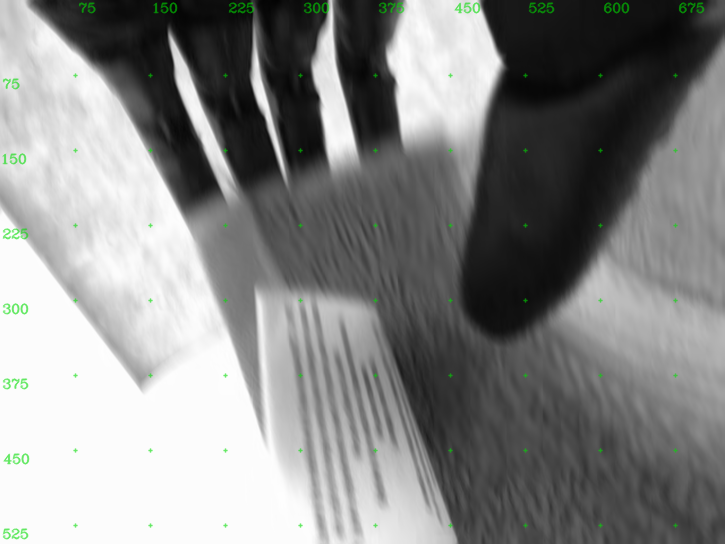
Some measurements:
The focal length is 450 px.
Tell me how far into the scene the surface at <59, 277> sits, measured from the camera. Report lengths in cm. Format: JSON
{"result_cm": 46.8}
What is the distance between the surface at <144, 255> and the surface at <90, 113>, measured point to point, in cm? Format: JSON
{"result_cm": 15.1}
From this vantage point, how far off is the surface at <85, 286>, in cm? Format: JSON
{"result_cm": 47.5}
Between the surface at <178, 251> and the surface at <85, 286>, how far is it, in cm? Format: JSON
{"result_cm": 10.4}
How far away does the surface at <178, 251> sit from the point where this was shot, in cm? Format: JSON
{"result_cm": 48.6}
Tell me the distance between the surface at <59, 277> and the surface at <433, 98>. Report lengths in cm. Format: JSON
{"result_cm": 45.2}
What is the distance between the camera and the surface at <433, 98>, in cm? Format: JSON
{"result_cm": 50.4}
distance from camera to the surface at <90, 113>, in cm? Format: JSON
{"result_cm": 44.7}
